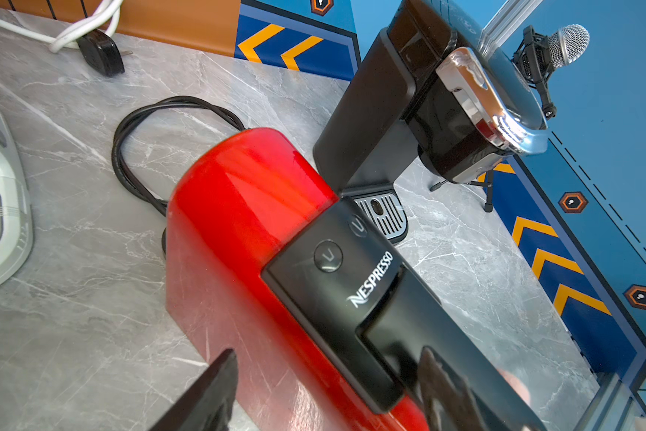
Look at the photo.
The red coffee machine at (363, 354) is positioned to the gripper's right.
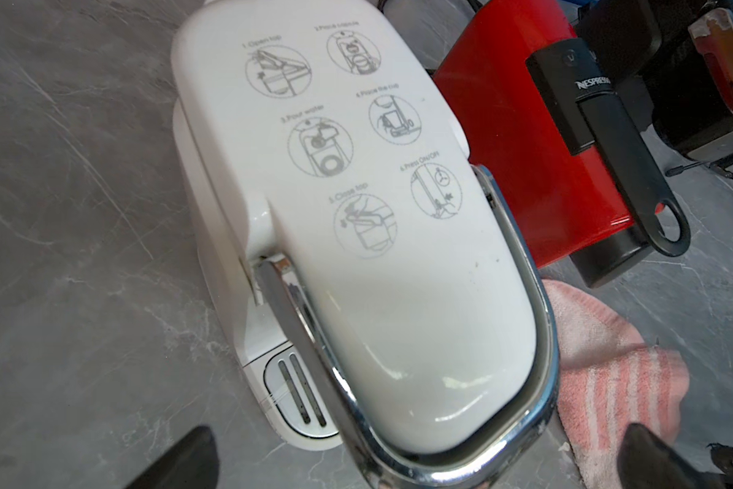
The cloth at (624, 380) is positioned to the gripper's right.
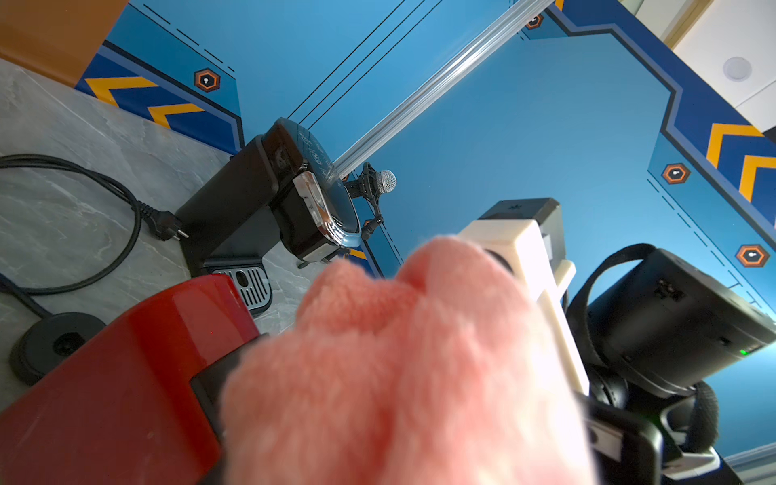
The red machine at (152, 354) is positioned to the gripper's left.
